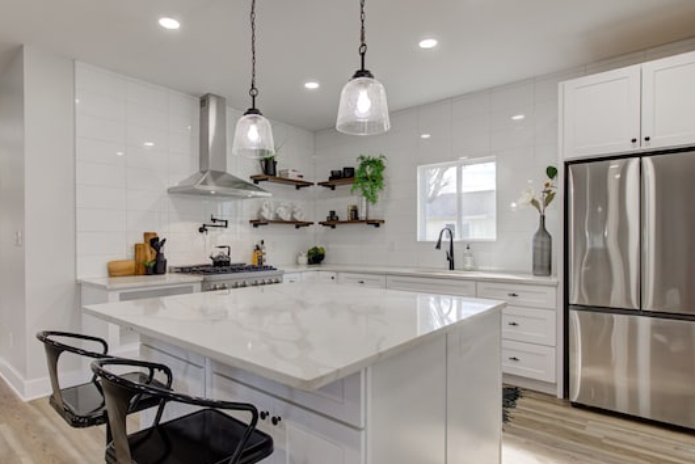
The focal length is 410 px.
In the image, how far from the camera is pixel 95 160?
3.36m

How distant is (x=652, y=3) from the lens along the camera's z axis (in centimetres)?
270

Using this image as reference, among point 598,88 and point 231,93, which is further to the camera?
point 231,93

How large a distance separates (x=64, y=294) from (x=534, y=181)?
417cm

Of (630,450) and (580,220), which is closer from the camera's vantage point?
(630,450)

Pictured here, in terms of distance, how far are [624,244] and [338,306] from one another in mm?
2123

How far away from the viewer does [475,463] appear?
182 centimetres

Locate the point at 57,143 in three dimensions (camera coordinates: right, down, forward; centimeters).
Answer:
(-232, -71, 317)

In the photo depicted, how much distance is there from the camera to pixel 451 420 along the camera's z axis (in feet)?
5.32

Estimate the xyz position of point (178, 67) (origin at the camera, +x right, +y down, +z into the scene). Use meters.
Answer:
(-1.44, -1.40, 3.46)

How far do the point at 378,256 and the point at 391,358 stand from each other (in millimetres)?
3674

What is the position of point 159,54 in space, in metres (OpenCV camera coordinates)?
(-1.49, -1.40, 3.20)

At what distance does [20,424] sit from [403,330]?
9.20 feet

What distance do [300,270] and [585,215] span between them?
2674 millimetres

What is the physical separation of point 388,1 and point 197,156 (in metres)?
2.49

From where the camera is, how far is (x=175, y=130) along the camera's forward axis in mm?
3979

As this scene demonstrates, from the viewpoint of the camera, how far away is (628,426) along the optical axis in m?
2.72

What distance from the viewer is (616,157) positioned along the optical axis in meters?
2.94

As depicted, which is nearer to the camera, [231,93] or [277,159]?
[231,93]

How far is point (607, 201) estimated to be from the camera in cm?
291

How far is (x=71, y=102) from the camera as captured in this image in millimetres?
3254

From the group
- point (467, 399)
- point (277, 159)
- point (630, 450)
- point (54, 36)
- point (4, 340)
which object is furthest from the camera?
point (277, 159)

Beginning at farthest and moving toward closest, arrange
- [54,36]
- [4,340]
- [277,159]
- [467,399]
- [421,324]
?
1. [277,159]
2. [4,340]
3. [54,36]
4. [467,399]
5. [421,324]
